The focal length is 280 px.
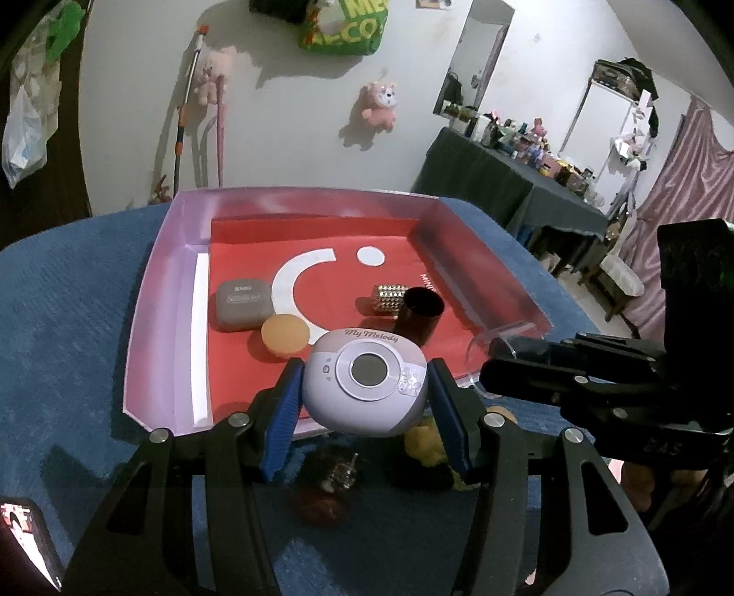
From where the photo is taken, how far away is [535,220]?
107.2 centimetres

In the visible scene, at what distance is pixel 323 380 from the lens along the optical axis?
10.2 cm

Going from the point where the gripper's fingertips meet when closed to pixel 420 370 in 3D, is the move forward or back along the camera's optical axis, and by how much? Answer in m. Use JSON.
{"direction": "back", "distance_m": 0.021}

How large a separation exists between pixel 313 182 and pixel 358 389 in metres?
1.404

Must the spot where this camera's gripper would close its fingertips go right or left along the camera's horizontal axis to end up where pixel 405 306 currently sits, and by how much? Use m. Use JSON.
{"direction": "right", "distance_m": 0.034}

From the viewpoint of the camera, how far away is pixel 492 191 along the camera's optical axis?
1.113 m

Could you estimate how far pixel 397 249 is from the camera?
0.351 meters

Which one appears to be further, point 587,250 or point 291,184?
point 587,250

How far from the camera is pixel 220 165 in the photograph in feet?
3.326

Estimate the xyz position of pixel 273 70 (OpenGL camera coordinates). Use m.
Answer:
(-0.377, 0.920, -0.860)

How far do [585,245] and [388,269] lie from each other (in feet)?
6.841

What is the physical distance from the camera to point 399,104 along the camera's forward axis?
46.14 inches

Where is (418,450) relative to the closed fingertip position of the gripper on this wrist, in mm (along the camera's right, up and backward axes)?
(35, -67, -29)

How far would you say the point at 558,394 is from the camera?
0.314 ft

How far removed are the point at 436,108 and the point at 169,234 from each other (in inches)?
58.94

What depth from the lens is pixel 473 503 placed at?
0.157 metres

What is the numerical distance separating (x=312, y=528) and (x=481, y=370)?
5.54 inches

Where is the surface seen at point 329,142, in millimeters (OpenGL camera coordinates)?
(-167, 718, -1219)

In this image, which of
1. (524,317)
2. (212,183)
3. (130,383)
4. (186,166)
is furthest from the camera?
(212,183)

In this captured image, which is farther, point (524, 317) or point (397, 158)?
point (397, 158)

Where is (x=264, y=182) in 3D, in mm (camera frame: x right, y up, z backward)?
(-481, 535, -1241)

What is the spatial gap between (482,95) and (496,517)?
1782 mm

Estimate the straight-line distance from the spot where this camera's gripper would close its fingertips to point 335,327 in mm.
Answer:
121

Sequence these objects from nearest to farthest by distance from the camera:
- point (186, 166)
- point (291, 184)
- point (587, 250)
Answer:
point (186, 166) → point (291, 184) → point (587, 250)

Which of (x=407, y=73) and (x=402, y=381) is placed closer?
(x=402, y=381)

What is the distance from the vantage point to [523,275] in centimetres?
41.4

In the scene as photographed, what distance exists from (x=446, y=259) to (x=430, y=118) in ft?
4.298
